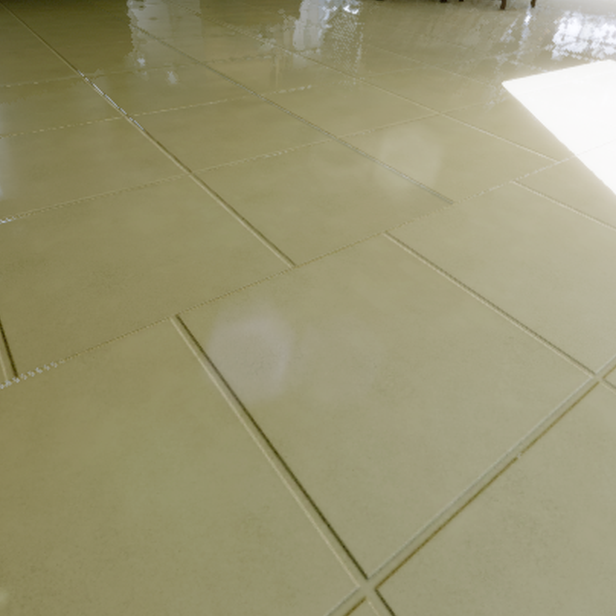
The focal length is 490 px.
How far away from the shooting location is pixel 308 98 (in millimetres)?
1800

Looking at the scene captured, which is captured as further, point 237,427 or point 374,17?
point 374,17

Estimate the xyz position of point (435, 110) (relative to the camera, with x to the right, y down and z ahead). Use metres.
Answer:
(0.49, -0.75, 1.75)

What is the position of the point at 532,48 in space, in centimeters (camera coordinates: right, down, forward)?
(135, -156, 267)

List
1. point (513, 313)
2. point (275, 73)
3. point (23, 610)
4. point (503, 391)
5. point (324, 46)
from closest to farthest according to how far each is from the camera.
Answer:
1. point (23, 610)
2. point (503, 391)
3. point (513, 313)
4. point (275, 73)
5. point (324, 46)

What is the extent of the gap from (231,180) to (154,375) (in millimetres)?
655

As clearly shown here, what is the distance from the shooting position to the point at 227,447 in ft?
2.28

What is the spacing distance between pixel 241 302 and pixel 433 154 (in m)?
0.87

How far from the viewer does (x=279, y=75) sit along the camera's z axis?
2016mm

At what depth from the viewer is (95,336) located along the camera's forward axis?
844 millimetres

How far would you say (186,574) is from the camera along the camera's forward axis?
0.58 m

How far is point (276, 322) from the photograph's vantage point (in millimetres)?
875

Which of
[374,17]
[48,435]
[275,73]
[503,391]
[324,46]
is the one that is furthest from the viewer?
[374,17]

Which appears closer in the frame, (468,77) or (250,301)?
(250,301)

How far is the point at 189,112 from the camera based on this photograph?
5.38ft

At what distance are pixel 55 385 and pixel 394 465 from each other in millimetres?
505

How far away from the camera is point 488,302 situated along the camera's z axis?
0.93 metres

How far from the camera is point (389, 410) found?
0.74 m

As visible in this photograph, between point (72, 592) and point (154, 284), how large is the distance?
509 millimetres

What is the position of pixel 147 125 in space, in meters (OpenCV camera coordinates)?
(-0.51, -0.59, 1.53)

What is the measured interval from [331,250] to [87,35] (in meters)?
2.20

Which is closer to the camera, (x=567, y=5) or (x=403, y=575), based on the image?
(x=403, y=575)

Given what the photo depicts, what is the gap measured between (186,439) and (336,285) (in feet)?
1.31
